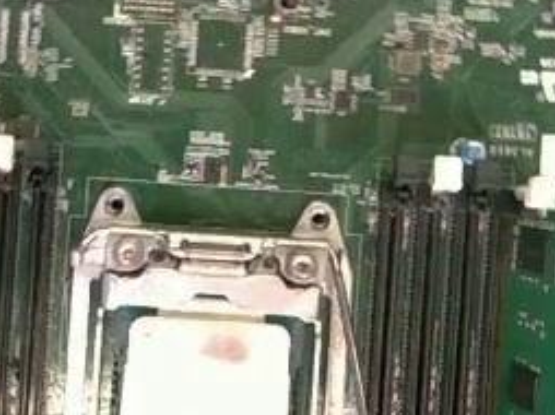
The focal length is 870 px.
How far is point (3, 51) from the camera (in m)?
0.237
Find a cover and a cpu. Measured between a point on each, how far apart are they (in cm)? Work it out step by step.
Cover: pixel (195, 250), depth ≈ 23.0 cm
Cpu: pixel (199, 385), depth ≈ 22.7 cm
Gap in the image plane ≈ 3.5 cm
Depth gap = 23.0 − 22.7 = 0.3 cm
Total distance = √(gap in the image plane² + depth gap²) = √(3.5² + 0.3²) = 3.5 cm
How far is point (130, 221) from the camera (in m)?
0.235
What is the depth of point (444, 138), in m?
0.237
